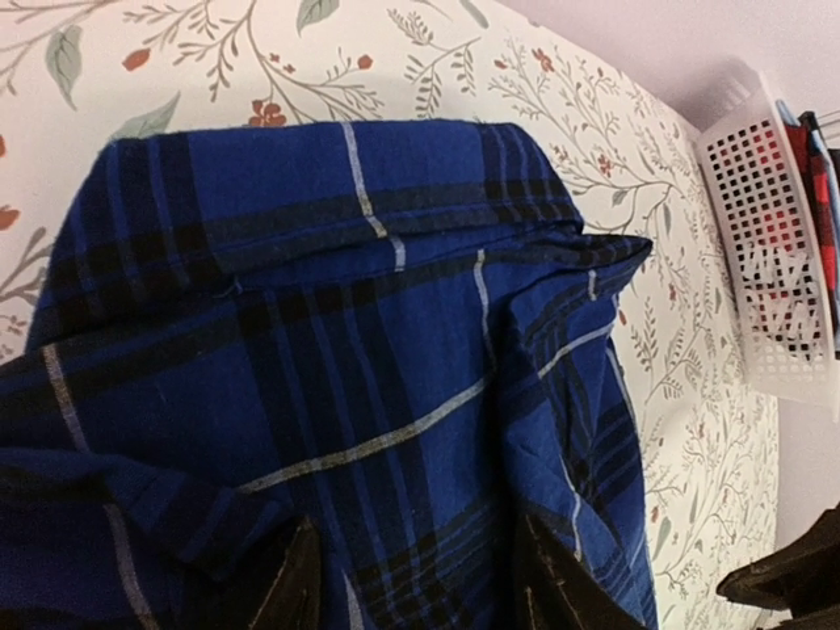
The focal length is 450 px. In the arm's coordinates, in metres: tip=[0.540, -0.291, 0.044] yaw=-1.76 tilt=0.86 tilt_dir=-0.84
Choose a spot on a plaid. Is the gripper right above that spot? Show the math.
Plaid: pixel (343, 324)
Where the gripper would land: (368, 514)
Gap right in the image ≈ -0.010 m
Gap up in the image ≈ 0.051 m
Image right, in the arm's axes = (cos(yaw), sin(yaw)) = (cos(-1.76), sin(-1.76)) = (-0.188, -0.982)
Image up, in the arm's axes = (-sin(yaw), cos(yaw)) = (0.982, -0.188)
Move = gap right * image right + gap up * image up = -0.010 * (-0.188, -0.982) + 0.051 * (0.982, -0.188) = (0.052, 0.000) m
Goal = tip + move = (0.540, -0.291) + (0.052, 0.000) = (0.592, -0.291) m
Length of the move = sqrt(0.052^2 + 0.000^2) = 0.052 m
Lined up (within 0.02 m)? 0.052 >= 0.02, so no
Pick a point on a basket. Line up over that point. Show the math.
Basket: pixel (748, 163)
Where the gripper would land: (368, 514)
Gap right in the image ≈ 0.366 m
Gap up in the image ≈ 0.231 m
Image right, in the arm's axes = (cos(yaw), sin(yaw)) = (cos(-1.76), sin(-1.76)) = (-0.188, -0.982)
Image up, in the arm's axes = (-sin(yaw), cos(yaw)) = (0.982, -0.188)
Move = gap right * image right + gap up * image up = 0.366 * (-0.188, -0.982) + 0.231 * (0.982, -0.188) = (0.158, -0.403) m
Goal = tip + move = (0.540, -0.291) + (0.158, -0.403) = (0.698, -0.694) m
Length of the move = sqrt(0.158^2 + (-0.403)^2) = 0.433 m
Lined up before moving (within 0.02 m)? 0.433 >= 0.02, so no
